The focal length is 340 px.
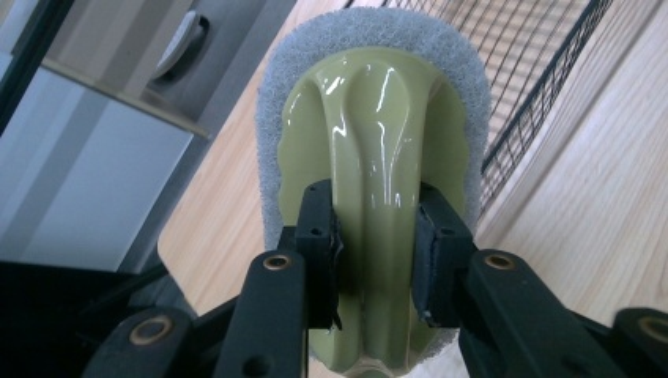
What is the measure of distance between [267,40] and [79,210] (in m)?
1.00

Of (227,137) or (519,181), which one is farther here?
(227,137)

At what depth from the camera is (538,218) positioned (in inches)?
10.00

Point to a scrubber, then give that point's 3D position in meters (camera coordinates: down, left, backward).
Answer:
(378, 175), at (-0.003, -0.011, -0.085)

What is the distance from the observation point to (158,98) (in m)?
1.65

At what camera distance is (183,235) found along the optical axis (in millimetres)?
475

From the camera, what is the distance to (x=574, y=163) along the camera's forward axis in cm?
25.0

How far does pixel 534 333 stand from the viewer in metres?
0.05

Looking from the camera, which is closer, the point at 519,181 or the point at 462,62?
the point at 462,62

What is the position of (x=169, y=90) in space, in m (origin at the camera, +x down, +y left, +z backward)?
(-0.523, 0.872, -1.800)

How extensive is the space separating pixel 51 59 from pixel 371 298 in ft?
4.34

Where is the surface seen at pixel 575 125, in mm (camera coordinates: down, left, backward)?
(-48, -181, -255)

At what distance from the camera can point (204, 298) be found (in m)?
0.42

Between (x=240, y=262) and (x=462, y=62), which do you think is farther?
(x=240, y=262)

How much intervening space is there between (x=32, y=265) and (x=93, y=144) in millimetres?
427

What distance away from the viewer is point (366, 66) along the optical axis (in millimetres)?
85

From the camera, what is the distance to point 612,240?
228 mm

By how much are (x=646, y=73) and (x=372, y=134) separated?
0.885ft
